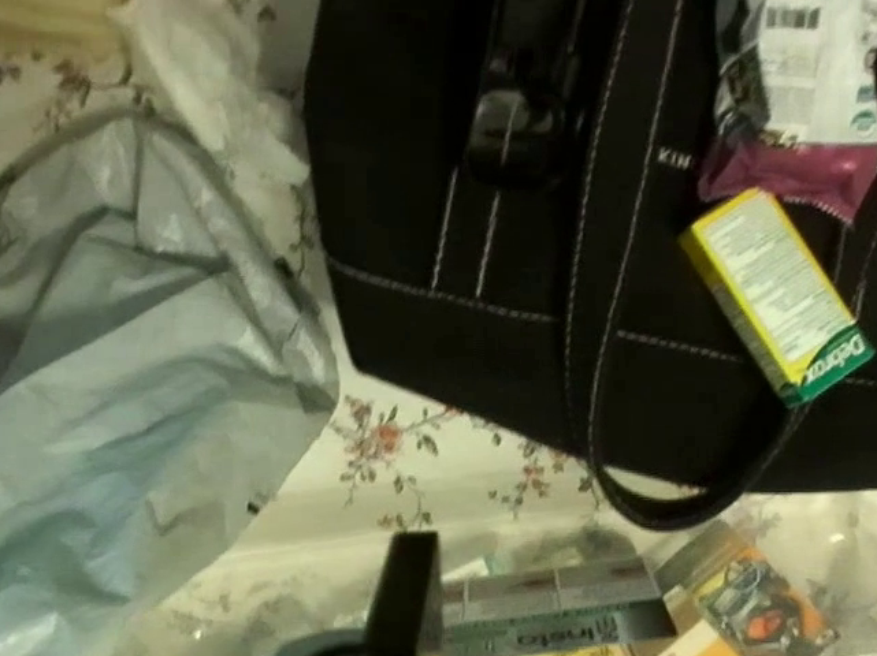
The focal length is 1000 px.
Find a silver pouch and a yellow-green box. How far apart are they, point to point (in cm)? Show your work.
Silver pouch: pixel (821, 45), depth ≈ 45.4 cm
Yellow-green box: pixel (773, 301), depth ≈ 49.2 cm
Gap across the image ≈ 11.1 cm
Depth gap = 49.2 − 45.4 = 3.8 cm
Distance = √(gap across the image² + depth gap²) = √(11.1² + 3.8²) = 11.7 cm
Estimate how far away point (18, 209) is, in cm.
53.7
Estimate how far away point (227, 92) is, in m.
0.477
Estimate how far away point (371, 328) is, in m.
0.487
